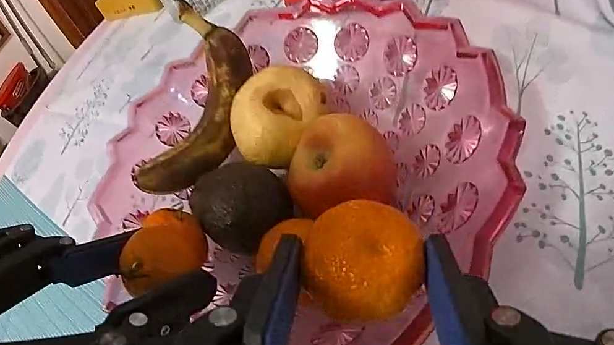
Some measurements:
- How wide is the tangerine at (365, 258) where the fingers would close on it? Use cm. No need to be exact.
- 4 cm
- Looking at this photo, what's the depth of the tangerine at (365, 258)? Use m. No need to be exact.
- 0.11 m
